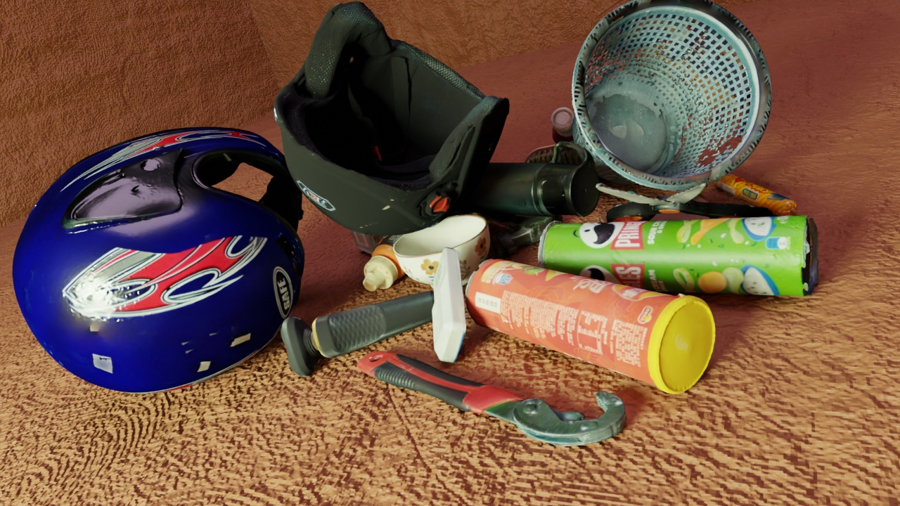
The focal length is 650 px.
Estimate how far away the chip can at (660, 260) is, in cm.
59.6
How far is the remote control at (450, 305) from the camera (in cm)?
62.7
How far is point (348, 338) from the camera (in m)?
0.64
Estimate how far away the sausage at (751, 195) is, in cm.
73.8
